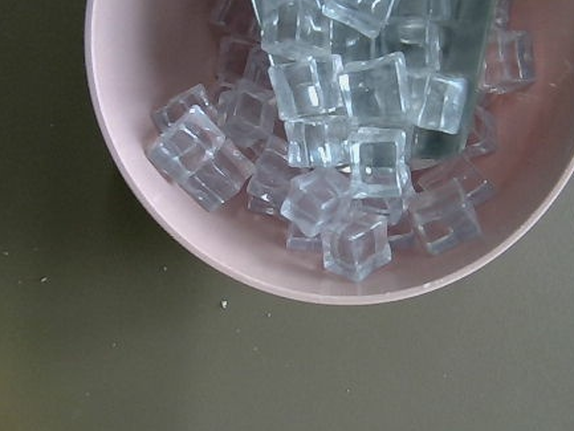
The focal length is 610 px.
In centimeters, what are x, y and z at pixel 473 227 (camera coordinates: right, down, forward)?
(7.9, 0.5, 25.7)

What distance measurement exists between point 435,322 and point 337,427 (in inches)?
3.18

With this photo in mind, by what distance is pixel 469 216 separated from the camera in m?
0.258

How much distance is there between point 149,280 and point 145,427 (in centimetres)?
8.3

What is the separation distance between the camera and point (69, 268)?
1.104 feet

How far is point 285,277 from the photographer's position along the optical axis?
9.99 inches

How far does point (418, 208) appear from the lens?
0.869ft

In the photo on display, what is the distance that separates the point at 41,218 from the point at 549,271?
0.280 m

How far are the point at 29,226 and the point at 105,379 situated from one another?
0.309ft

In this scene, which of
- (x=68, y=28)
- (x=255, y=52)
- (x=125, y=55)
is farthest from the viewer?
(x=68, y=28)

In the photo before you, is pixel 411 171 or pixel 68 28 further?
pixel 68 28

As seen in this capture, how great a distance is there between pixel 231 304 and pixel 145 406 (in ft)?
0.246

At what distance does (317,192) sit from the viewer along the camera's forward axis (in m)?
0.258

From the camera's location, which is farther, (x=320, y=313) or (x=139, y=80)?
(x=320, y=313)

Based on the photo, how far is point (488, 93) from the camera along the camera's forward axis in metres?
0.289

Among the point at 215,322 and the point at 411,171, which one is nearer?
the point at 411,171

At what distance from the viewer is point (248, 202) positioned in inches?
11.70

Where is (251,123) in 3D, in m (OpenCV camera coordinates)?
(-0.016, -0.041, 0.276)

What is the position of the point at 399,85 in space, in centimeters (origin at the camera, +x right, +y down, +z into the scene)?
(4.4, -5.1, 23.7)

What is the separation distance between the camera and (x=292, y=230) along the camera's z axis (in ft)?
0.920

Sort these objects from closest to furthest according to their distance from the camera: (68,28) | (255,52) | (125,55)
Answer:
(125,55)
(255,52)
(68,28)

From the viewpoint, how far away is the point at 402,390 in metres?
0.344

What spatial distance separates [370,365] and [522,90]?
166mm
